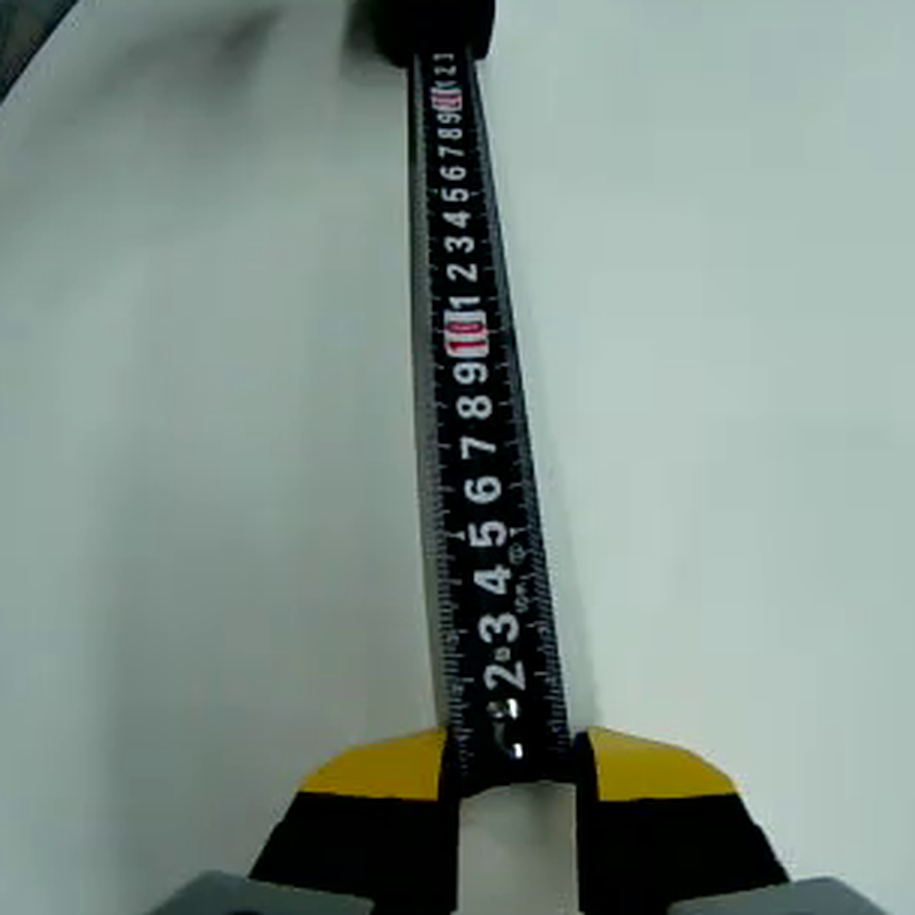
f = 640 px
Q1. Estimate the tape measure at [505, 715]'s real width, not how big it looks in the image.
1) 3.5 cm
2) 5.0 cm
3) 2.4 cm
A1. 3

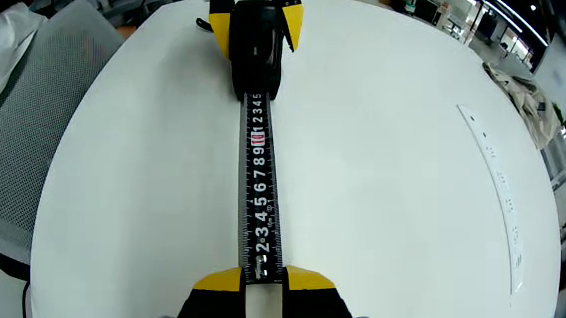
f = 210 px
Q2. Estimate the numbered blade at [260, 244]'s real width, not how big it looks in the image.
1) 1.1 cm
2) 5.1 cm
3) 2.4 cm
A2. 3

